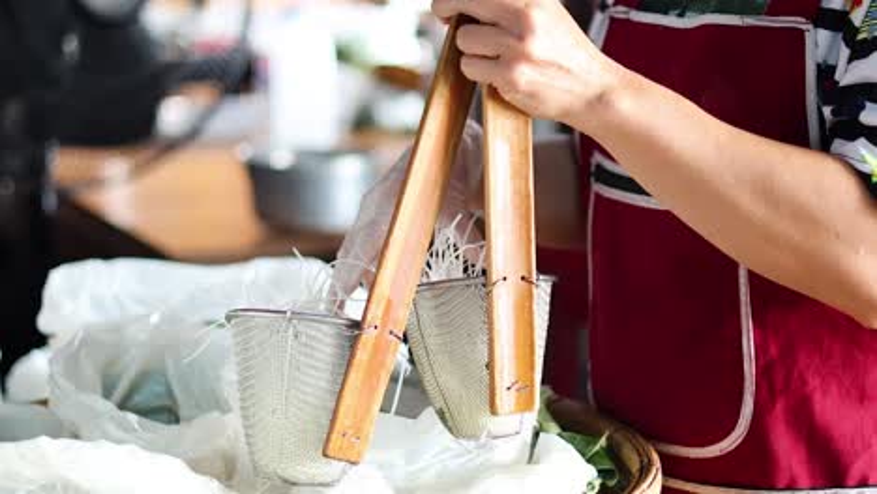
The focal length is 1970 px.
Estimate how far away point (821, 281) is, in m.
1.62
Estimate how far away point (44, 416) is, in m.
1.90
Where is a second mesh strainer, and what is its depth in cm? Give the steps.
Pixel: (465, 354)
Edges: (454, 279), (476, 438)
Size in the image = √((476 − 454)² + (438 − 279)²) = 161 px
Actual size ≈ 13.6 cm
Depth = focal length × actual size ÷ size in the image = 1970 × 13.6 ÷ 161 = 166.4 cm
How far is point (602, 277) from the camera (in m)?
1.87
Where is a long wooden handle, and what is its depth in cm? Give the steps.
Pixel: (401, 259)
Edges: (341, 457), (458, 23)
Size in the image = √((458 − 341)² + (457 − 23)²) = 449 px
Actual size ≈ 35.8 cm
Depth = focal length × actual size ÷ size in the image = 1970 × 35.8 ÷ 449 = 157.1 cm
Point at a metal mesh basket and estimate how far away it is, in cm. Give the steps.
Pixel: (291, 390)
Edges: (287, 313), (295, 483)
Size in the image = √((295 − 287)² + (483 − 313)²) = 170 px
Actual size ≈ 14.0 cm
Depth = focal length × actual size ÷ size in the image = 1970 × 14.0 ÷ 170 = 162.2 cm
